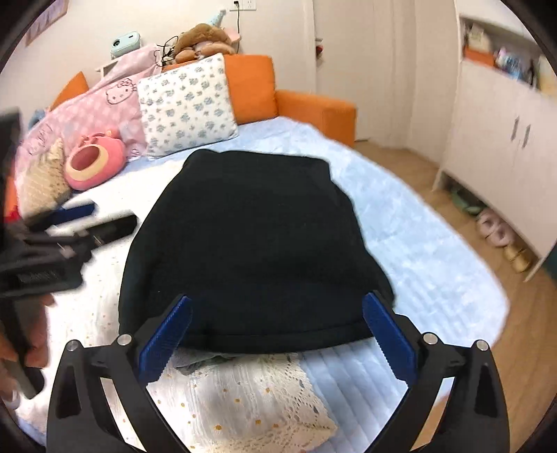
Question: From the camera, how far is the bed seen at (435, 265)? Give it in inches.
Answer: 9.6 inches

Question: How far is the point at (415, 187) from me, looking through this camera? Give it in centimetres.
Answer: 124.2 centimetres

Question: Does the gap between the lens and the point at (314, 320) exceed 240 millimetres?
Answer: no

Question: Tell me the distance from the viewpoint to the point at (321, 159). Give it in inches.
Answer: 11.6 inches

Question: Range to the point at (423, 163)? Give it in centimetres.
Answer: 154.6 centimetres

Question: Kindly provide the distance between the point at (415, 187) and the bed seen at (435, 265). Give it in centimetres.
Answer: 127.7 centimetres

